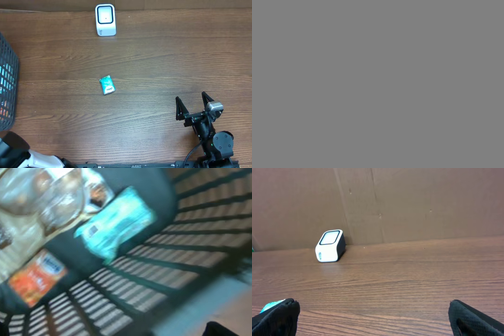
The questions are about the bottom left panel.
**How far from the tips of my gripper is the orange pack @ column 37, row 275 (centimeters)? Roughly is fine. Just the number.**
29

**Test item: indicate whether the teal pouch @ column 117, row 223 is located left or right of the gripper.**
right

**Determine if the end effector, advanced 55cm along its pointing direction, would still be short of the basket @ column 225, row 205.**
No

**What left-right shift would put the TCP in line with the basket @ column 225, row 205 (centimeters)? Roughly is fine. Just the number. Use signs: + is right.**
17

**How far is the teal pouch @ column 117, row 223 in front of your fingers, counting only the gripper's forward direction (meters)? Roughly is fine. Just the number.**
0.31

